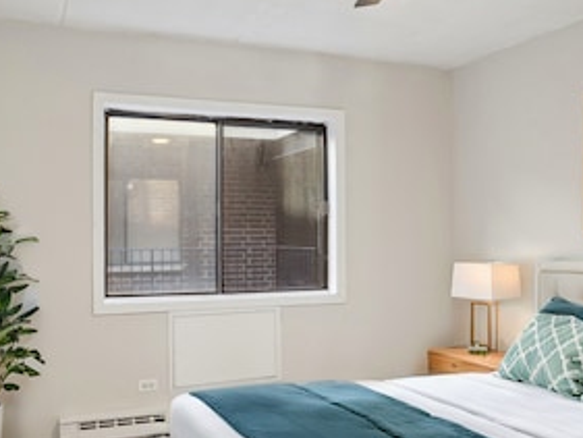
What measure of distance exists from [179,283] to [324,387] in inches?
69.1

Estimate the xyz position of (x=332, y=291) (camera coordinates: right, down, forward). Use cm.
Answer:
(31, 55, 496)

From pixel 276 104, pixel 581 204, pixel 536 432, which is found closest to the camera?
pixel 536 432

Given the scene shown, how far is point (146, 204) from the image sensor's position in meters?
4.75

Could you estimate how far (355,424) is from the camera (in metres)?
2.67

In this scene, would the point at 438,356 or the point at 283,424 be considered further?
the point at 438,356

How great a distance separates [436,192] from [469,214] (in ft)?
1.09

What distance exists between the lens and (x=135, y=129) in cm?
472

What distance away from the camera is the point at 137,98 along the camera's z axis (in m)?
4.42

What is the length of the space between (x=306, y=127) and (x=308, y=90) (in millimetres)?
328

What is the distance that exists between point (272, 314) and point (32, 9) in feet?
7.99

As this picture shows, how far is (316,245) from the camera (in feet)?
16.8

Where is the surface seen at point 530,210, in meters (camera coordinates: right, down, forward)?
(1.60, -0.05, 4.47)

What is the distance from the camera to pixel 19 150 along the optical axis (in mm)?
4153

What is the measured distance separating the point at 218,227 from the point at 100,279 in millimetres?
968

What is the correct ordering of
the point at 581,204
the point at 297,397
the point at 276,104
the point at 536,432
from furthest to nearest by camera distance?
the point at 276,104
the point at 581,204
the point at 297,397
the point at 536,432

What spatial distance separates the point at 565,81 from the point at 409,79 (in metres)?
1.29

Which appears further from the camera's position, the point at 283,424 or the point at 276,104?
the point at 276,104

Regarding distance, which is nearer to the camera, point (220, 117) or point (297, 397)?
point (297, 397)

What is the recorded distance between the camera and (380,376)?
5.02 meters

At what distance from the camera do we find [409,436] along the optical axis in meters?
2.47

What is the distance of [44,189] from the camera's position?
13.8ft

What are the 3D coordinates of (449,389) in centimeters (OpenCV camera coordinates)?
(80, 86, 333)
